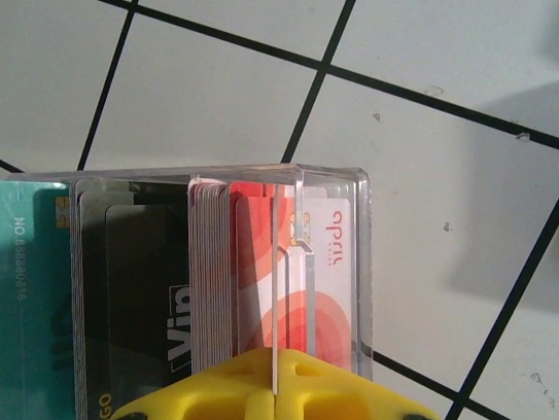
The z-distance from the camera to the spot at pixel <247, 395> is 70 millimetres.
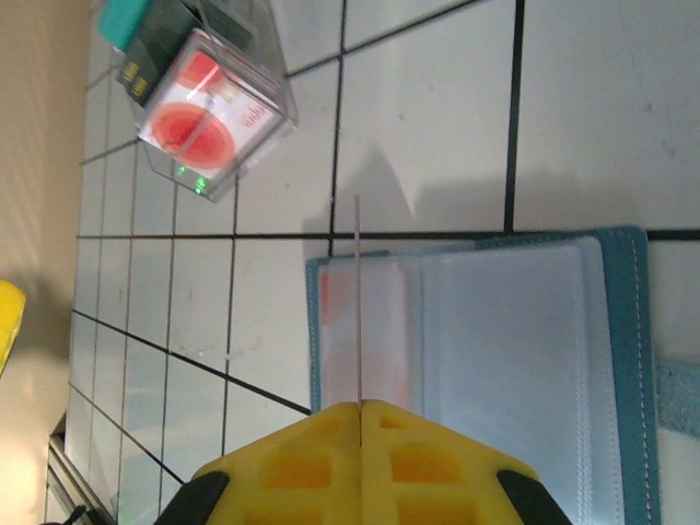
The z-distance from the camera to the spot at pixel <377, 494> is 57 millimetres.
